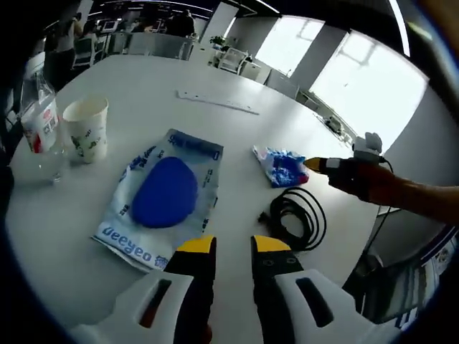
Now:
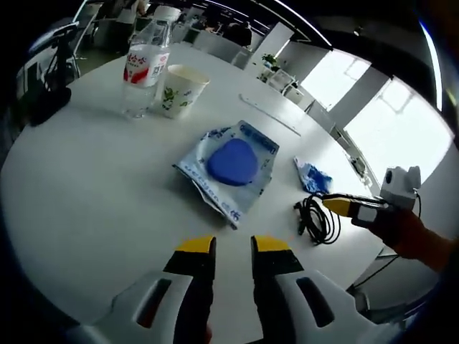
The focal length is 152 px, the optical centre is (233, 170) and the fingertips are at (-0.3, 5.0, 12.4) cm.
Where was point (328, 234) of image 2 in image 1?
[311, 235]
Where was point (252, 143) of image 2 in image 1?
[186, 156]
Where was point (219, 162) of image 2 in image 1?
[145, 203]
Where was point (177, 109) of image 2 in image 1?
[89, 152]
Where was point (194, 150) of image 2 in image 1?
[113, 202]
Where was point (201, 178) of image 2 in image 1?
[123, 237]
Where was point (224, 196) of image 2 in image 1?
[158, 245]
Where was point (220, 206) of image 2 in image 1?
[152, 266]
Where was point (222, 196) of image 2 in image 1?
[156, 246]
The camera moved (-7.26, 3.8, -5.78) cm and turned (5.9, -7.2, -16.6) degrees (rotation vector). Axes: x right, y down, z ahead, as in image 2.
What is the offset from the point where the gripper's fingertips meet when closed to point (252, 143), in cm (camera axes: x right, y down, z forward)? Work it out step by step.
Match in image 1: (186, 156)
Lens distortion: small
Without the rotation = (186, 156) rotated by (-5.9, 7.2, 16.6) degrees = (210, 162)
Disparity in x = 210 - 252 = -42 px
Pixels from centre = 210 - 233 = -23 px
Depth = (focal length × move right - pixels from centre × move ahead) / disparity = (152 × (-7.26) - (-23) × (-5.78)) / (-42) = (-1103.52 - 132.94) / (-42) = -1236.46 / (-42) = 29.4 cm
Right of the camera = (x - centre x) × depth / focal length = (252 - 233) × 29.4 / 152 = 3.7 cm
Down from the camera = (y - centre y) × depth / focal length = (143 - 170) × 29.4 / 152 = -5.2 cm
Offset = (right, down, depth) - fingertips = (3.7, -5.2, 29.4) - (-0.3, 5.0, 12.4) = (4.0, -10.2, 17.0) cm
Between the fingers? no
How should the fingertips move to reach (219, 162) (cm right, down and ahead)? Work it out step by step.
Match in image 1: (145, 203)
Lens distortion: too large to triangulate
Estimated depth ≈ 21.8 cm
Right of the camera = (x - centre x) × depth / focal length = (219 - 233) × 21.8 / 152 = -2.0 cm
Down from the camera = (y - centre y) × depth / focal length = (162 - 170) × 21.8 / 152 = -1.1 cm
Offset = (right, down, depth) - fingertips = (-2.0, -1.1, 21.8) - (-0.3, 5.0, 12.4) = (-1.7, -6.1, 9.4) cm
Between the fingers? no
